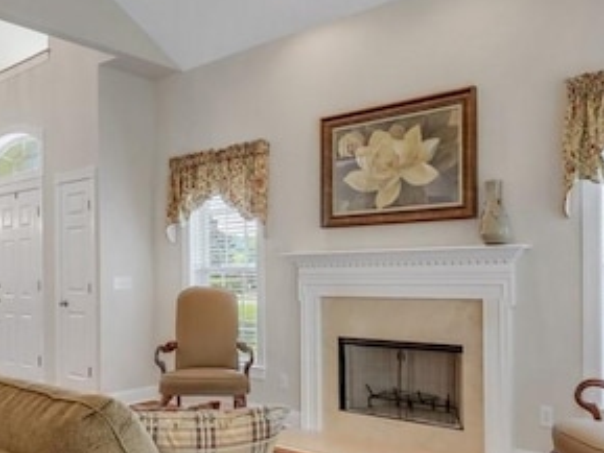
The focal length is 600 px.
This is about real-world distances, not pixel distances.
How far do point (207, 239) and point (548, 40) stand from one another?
3080 millimetres

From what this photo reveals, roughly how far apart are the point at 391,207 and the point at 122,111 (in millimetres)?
2848

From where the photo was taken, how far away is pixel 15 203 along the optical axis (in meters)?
6.69

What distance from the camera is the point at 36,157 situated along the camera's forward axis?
6.64 meters

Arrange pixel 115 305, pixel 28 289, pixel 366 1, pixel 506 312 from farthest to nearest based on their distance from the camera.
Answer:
pixel 28 289 > pixel 115 305 > pixel 366 1 > pixel 506 312

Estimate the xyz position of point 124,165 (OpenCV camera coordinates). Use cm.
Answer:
(-171, -57, 565)

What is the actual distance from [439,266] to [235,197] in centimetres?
187

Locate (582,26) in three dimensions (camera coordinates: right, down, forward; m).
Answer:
(1.58, -1.13, 3.80)

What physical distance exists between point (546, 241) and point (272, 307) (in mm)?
2117

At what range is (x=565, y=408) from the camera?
143 inches

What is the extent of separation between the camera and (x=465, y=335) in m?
4.02

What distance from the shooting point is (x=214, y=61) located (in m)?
5.42

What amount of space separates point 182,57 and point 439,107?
2.46 m

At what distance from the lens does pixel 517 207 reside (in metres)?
3.90

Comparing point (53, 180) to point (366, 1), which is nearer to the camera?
point (366, 1)

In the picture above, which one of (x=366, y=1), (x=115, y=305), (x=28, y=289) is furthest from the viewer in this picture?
(x=28, y=289)

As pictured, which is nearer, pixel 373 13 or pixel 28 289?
pixel 373 13

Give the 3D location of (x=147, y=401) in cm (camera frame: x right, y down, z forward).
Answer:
(-147, 166, 544)

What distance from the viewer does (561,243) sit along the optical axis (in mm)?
3724

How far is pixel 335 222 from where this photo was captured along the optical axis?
15.0ft

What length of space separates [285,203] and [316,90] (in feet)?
2.95

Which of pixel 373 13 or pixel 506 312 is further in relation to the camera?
pixel 373 13

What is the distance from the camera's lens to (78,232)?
18.8ft
